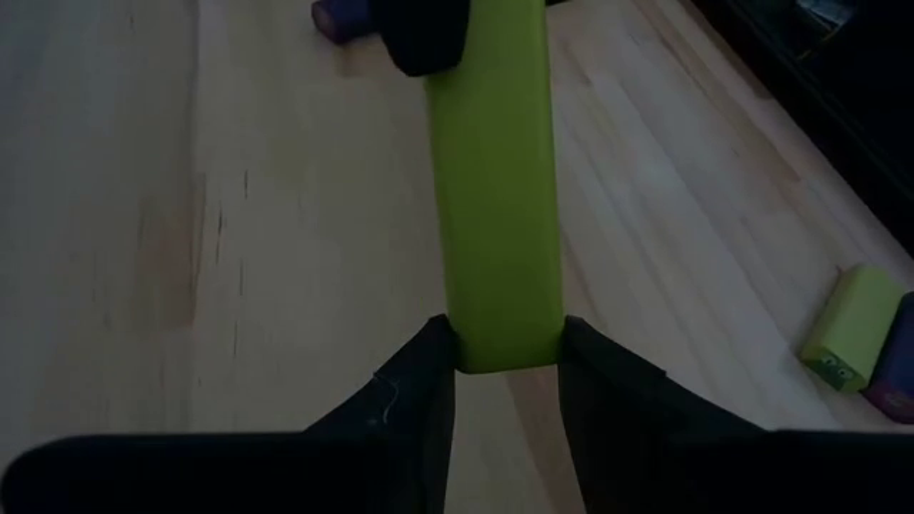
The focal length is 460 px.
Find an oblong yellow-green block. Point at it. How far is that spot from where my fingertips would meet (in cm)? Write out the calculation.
Where the fingertips would meet: at (504, 339), depth: about 10.9 cm
Oblong yellow-green block: at (490, 112), depth: about 8.7 cm
Ahead = object depth - fingertip depth = 8.7 - 10.9 = -2.2 cm
Right of the fingertips: about -0.5 cm
Down from the fingertips: about -4.7 cm
Distance = sqrt(ahead^2 + right^2 + down^2) = sqrt((-2.2)^2 + (-0.5)^2 + (-4.7)^2) = 5.2 cm
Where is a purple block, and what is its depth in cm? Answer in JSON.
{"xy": [890, 391], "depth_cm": 20.2}
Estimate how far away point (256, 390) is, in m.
0.16
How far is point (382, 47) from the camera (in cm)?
27.4
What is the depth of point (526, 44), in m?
0.09
